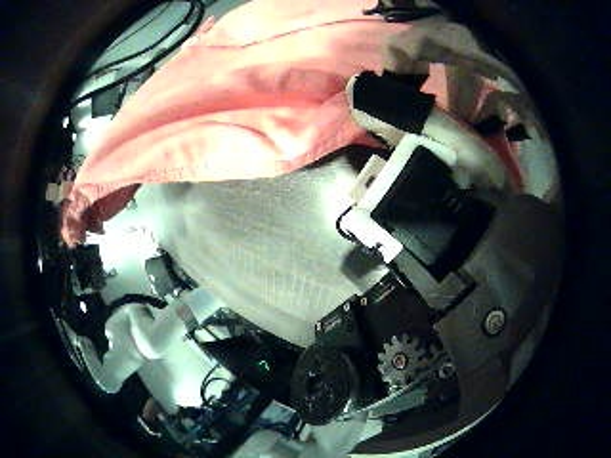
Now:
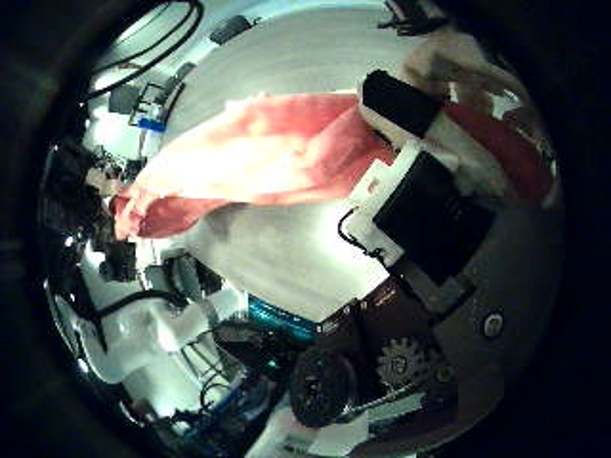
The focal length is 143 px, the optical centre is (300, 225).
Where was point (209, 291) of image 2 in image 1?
hidden
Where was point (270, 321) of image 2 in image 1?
hidden
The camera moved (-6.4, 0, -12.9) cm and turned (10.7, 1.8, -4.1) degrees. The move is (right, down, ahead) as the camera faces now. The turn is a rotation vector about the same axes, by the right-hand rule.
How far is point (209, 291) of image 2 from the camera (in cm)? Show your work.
Match in image 1: hidden, so can't triangulate
Depth by eye: about 170.8 cm
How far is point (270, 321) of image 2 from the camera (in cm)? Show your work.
Match in image 1: hidden, so can't triangulate
Depth by eye: about 44.1 cm
